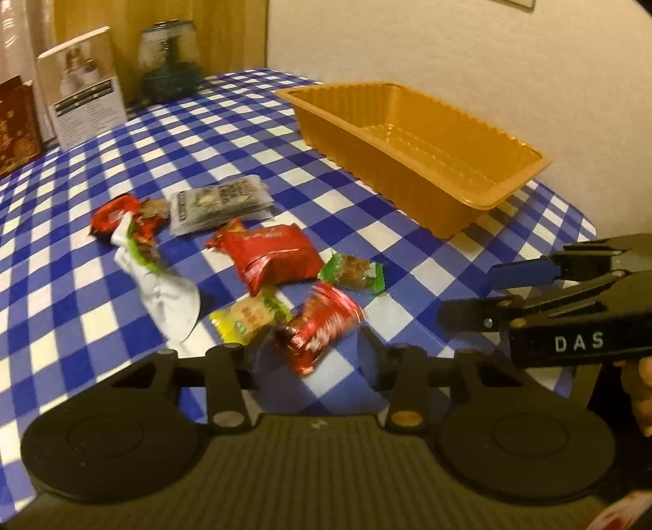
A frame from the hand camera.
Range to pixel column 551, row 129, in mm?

303 mm, roughly.

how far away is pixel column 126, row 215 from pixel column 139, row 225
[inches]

~0.6 in

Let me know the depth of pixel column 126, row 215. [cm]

I'd estimate 21.0 cm.

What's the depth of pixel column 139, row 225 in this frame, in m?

0.212 m from the camera.

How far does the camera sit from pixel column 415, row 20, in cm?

36.9 cm from the camera.

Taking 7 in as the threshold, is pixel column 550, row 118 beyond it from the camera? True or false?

True.

